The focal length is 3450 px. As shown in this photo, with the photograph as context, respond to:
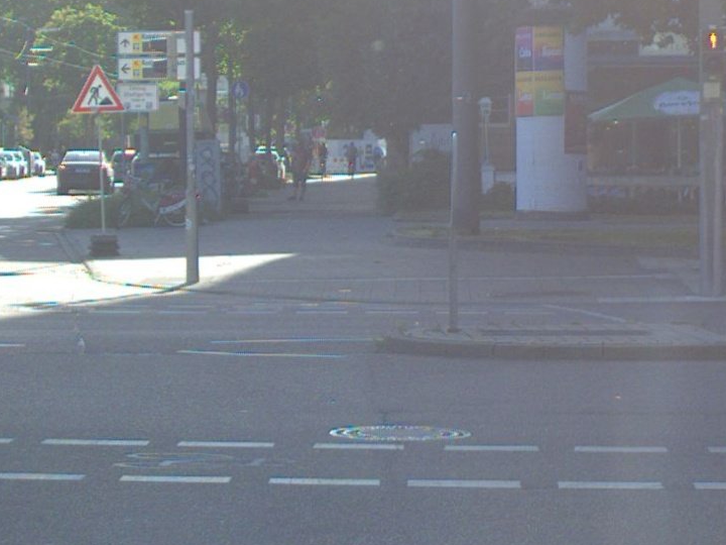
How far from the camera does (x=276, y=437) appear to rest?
18.7 m

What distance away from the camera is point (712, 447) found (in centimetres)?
1849

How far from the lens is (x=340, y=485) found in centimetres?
1639

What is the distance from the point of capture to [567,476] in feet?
55.5

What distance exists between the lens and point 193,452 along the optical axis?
58.9 feet

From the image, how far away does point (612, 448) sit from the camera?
60.1 ft

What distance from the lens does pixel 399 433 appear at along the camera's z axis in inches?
756

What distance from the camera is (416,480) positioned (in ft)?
54.7
